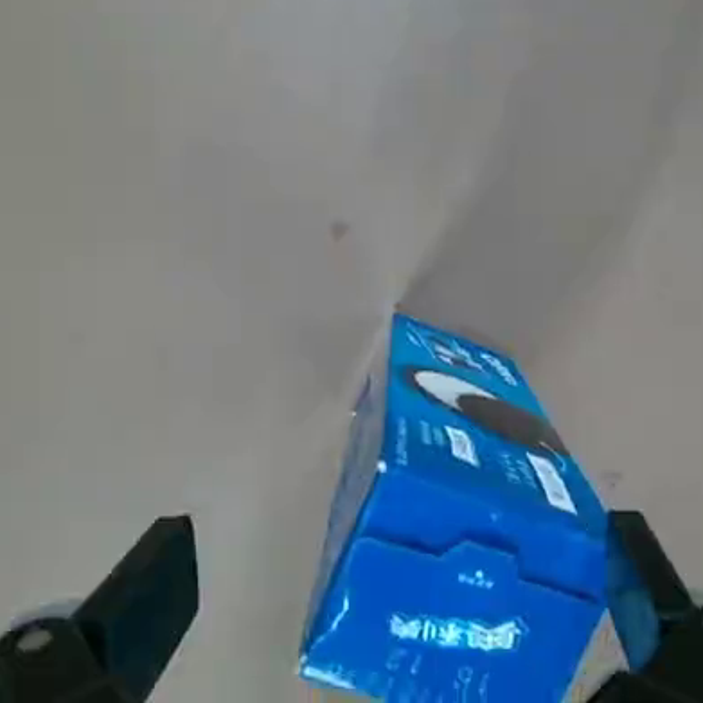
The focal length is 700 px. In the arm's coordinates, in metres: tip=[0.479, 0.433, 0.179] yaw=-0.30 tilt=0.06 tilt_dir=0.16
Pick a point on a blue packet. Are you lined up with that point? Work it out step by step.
Blue packet: pixel (459, 515)
Spot straight below the gripper: (406, 518)
Gap right in the image ~ 0.011 m
Gap up in the image ~ 0.004 m
Image right, in the arm's axes = (cos(yaw), sin(yaw)) = (cos(-0.30), sin(-0.30)) = (0.955, -0.296)
Image up, in the arm's axes = (-sin(yaw), cos(yaw)) = (0.296, 0.955)
Move = gap right * image right + gap up * image up = 0.011 * (0.955, -0.296) + 0.004 * (0.296, 0.955) = (0.012, 0.001) m
New position = tip + move = (0.479, 0.433) + (0.012, 0.001) = (0.491, 0.434) m
Length of the move = sqrt(0.012**2 + 0.001**2) = 0.012 m
Lined up (within 0.02 m)? 0.012 < 0.02, so yes
